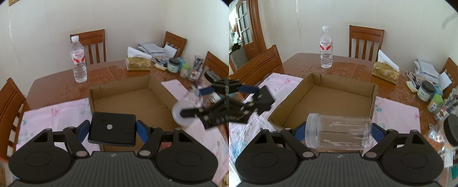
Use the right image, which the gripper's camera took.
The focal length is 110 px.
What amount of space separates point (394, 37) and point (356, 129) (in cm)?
123.1

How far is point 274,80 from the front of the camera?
1.566ft

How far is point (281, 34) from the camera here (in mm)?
1287

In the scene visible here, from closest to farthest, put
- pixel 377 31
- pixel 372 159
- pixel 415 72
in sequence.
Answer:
pixel 372 159, pixel 377 31, pixel 415 72

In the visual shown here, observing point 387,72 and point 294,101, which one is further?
point 387,72

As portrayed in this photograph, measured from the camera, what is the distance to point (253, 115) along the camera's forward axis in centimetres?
32.1

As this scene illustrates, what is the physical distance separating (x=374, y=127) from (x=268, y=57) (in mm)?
733

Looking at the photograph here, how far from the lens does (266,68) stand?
0.555 metres

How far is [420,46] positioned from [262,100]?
1.417 metres

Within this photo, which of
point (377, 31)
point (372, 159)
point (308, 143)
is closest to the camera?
point (372, 159)

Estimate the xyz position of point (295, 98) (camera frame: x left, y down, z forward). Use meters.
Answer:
(0.151, 0.000, 0.339)

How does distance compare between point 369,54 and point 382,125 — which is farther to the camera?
point 369,54

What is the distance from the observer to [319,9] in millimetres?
935

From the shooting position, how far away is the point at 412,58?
3.295ft

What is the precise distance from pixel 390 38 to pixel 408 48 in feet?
0.801

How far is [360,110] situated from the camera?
34.0 cm

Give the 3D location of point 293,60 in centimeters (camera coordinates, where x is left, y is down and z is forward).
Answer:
(31.6, -25.6, 63.4)

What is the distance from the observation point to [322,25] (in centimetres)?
108.3

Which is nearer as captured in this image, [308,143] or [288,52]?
[308,143]

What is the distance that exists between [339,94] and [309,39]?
4.131 ft

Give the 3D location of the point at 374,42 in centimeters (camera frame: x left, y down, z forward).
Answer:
(-37.9, -62.4, 101.7)

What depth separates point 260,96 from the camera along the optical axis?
0.175 metres

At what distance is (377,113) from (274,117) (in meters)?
0.322
